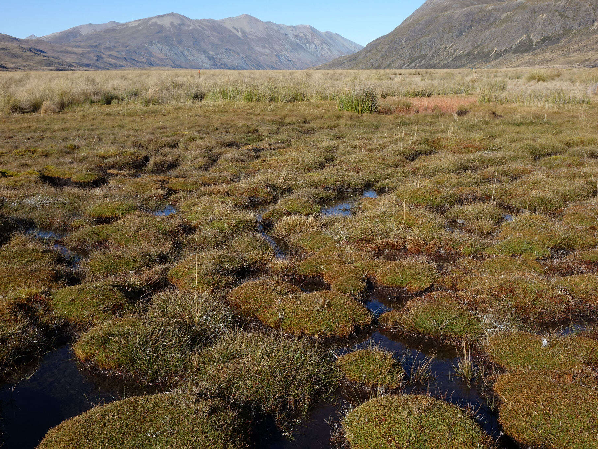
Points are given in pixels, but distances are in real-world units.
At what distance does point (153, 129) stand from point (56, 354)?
51.2 feet

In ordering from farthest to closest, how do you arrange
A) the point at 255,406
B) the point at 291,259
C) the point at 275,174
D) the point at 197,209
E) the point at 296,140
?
the point at 296,140 → the point at 275,174 → the point at 197,209 → the point at 291,259 → the point at 255,406

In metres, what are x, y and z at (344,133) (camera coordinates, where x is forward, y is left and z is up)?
(18.35, -2.20, 4.39)

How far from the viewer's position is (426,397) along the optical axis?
3.66m

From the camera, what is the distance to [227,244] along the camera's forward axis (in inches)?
303

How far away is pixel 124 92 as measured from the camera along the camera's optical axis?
27.1m

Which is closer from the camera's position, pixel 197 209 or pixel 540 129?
pixel 197 209

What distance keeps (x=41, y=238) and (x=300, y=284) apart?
5.59 m

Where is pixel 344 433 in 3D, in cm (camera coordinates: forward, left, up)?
(347, -42, -191)

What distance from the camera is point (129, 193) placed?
1052cm

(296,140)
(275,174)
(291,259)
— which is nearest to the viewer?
(291,259)

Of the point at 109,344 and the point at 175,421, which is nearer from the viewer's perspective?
the point at 175,421

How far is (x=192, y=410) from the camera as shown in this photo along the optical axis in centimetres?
347

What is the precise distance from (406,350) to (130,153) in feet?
42.6

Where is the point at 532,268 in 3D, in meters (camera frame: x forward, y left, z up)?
(6.34, -3.92, -0.73)

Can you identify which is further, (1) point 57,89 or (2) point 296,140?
(1) point 57,89

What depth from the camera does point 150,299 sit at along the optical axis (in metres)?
5.68

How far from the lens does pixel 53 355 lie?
15.0 ft

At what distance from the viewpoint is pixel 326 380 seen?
13.7 feet

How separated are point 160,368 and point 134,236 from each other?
13.7 ft

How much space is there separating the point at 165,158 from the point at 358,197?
7.57 meters

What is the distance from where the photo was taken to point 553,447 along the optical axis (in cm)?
318

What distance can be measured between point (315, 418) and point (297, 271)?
124 inches
